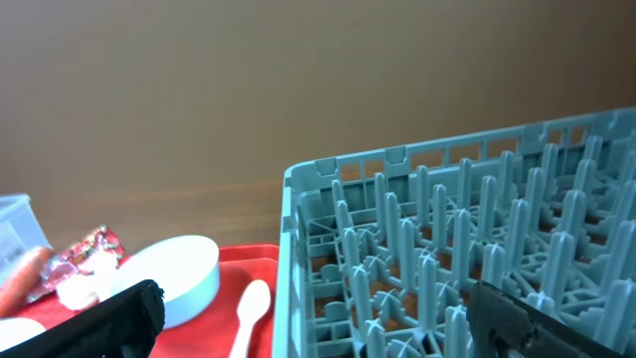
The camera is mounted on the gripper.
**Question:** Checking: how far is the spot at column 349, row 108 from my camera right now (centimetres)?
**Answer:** Roughly 58.9 cm from the viewpoint.

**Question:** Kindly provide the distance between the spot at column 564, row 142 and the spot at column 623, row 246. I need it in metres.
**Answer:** approx 0.217 m

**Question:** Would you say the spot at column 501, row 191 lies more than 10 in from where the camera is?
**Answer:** yep

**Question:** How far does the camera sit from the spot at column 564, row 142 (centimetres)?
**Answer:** 42.7 cm from the camera.

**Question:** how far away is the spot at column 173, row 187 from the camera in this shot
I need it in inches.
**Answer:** Its depth is about 27.1 in.

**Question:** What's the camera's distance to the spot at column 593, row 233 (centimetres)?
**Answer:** It's about 36.1 cm away.

